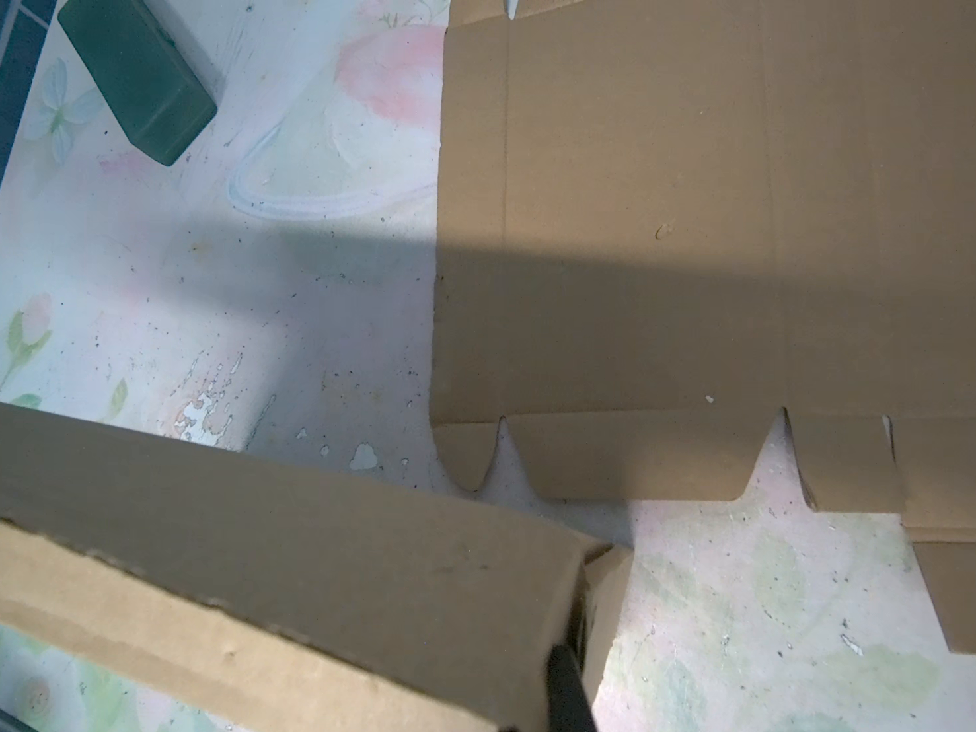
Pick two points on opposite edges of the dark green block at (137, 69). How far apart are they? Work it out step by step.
True span ≈ 7.5 cm
Edge pixels: (102, 94), (174, 45)
Span in pixels = √((174 - 102)² + (94 - 45)²) = 87 px
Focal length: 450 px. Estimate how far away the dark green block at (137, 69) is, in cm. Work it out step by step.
Distance from the camera = focal length · true span / span in pixels = 450 · 7.5 / 87 = 38.8 cm
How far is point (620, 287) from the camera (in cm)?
27.4
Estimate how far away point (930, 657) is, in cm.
21.4
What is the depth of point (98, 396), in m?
0.38
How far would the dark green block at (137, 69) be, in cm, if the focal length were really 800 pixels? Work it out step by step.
Distance from the camera = focal length · true span / span in pixels = 800 · 7.5 / 87 = 69.0 cm
